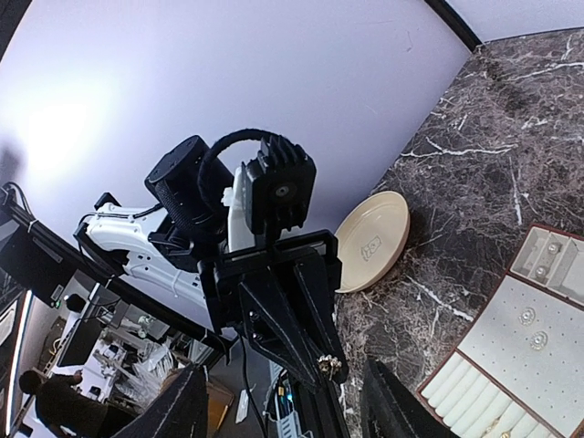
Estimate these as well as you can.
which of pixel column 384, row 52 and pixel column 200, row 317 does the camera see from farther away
pixel column 200, row 317
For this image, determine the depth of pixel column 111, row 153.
23.8 inches
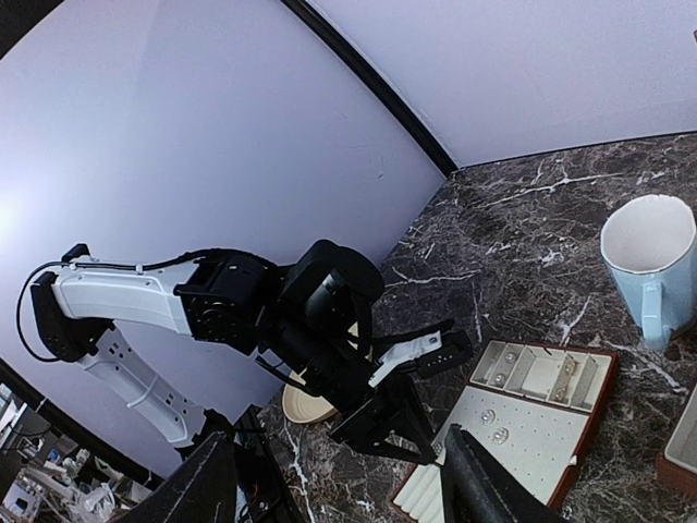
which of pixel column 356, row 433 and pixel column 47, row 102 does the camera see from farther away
pixel column 47, row 102
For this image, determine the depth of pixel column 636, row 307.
8.9 inches
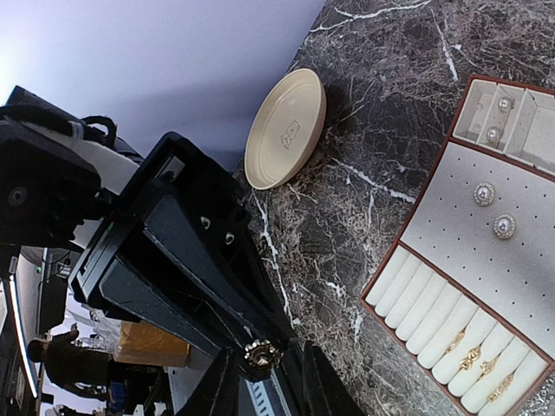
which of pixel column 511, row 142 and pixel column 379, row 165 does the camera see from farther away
pixel column 379, row 165
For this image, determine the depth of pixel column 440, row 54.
9.3 inches
